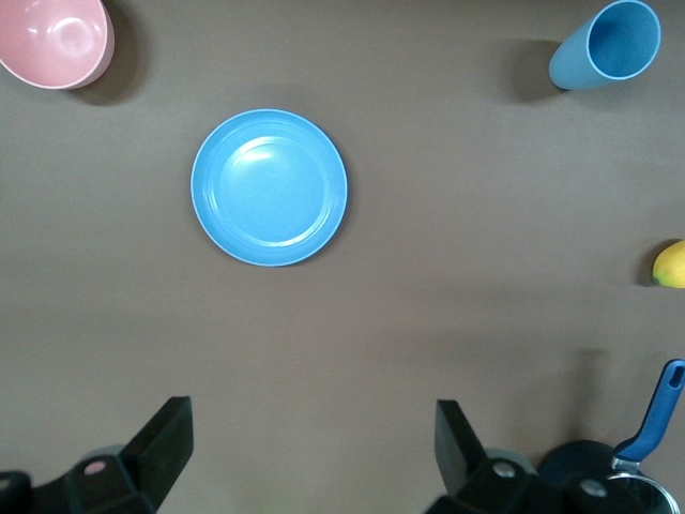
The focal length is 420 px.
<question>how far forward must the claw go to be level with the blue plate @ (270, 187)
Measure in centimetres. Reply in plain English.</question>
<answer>For the fingertips to be even with the blue plate @ (270, 187), the arm must advance 39.7 cm.</answer>
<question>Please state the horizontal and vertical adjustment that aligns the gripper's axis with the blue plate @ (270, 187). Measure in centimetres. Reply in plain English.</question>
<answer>Aligning the claw with the blue plate @ (270, 187) in the gripper's own frame takes 8.4 cm left and 10.8 cm up.</answer>
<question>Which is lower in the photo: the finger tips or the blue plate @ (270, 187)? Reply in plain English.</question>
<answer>In the photo, the finger tips appear lower than the blue plate @ (270, 187).</answer>
